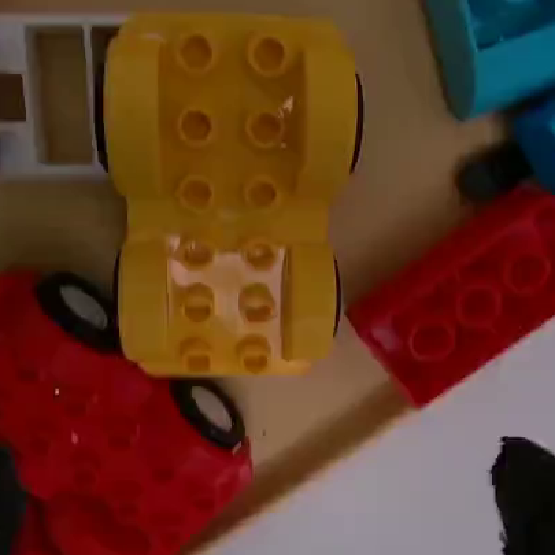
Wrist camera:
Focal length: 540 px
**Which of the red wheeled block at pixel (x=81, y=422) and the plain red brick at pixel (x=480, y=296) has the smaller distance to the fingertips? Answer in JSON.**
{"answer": "red wheeled block"}

